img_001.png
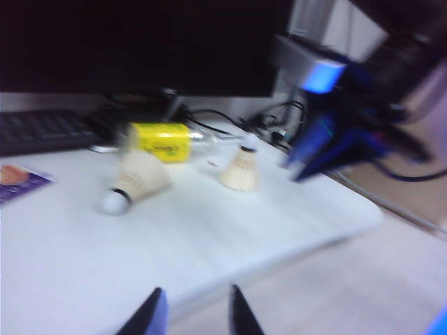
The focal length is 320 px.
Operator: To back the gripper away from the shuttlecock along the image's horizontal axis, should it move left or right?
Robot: right
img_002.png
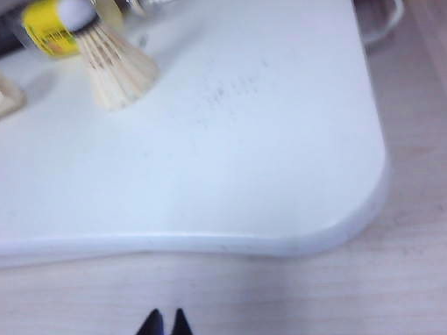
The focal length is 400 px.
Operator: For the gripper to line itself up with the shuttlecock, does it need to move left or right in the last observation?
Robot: left
